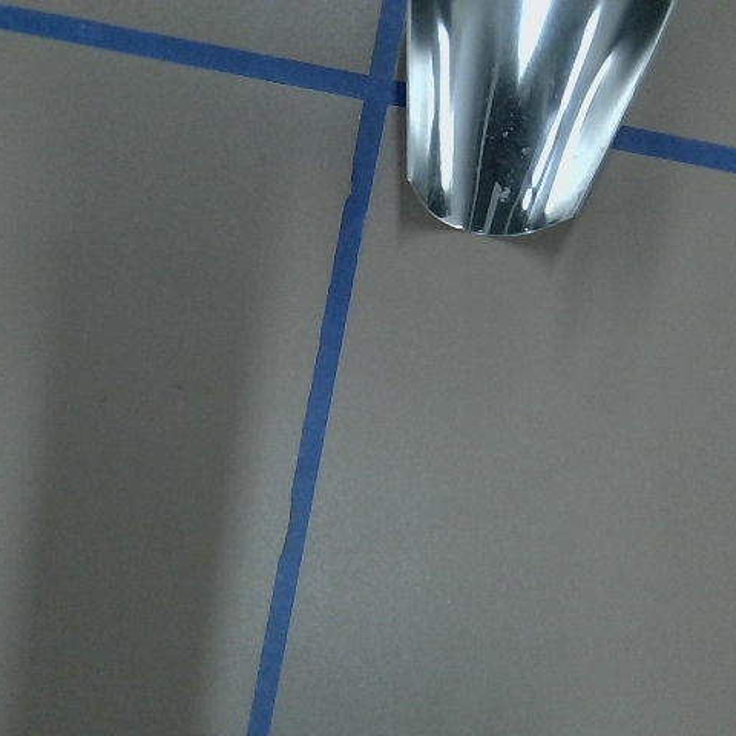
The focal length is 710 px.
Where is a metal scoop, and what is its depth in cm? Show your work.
Pixel: (522, 85)
Edges: (408, 118), (621, 118)
Span in pixels = 621 - 408 = 213 px
Real span ≈ 8.0 cm
Depth = focal length · real span / span in pixels = 710 · 8.0 / 213 = 26.7 cm
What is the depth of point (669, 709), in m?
0.326
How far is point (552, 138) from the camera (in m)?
0.270
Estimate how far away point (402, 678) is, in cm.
32.3
